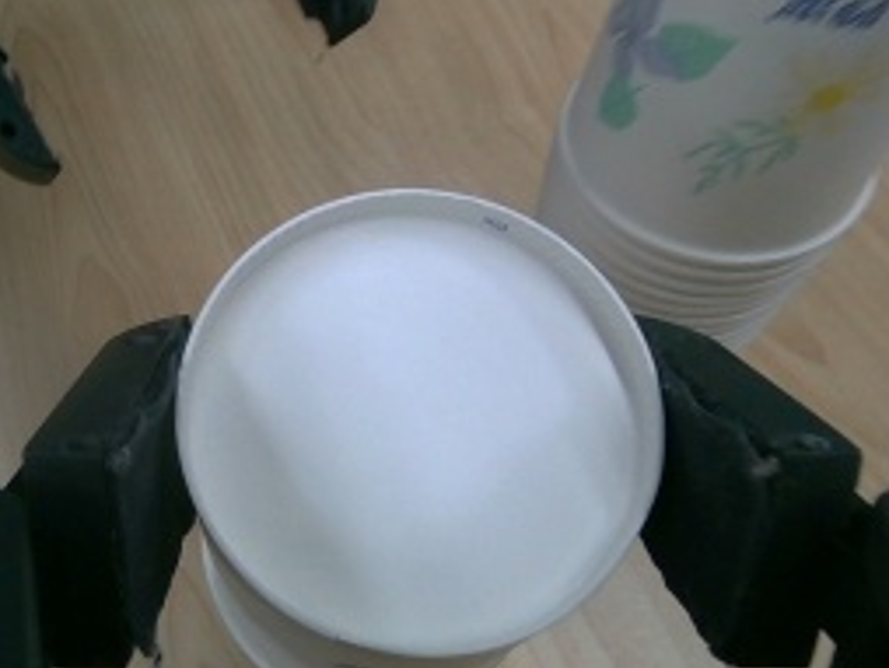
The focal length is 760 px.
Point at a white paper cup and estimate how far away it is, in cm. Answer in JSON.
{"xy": [421, 403], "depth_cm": 8.5}
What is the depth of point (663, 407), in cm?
8.4
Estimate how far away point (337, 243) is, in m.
0.093
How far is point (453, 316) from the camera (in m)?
0.089
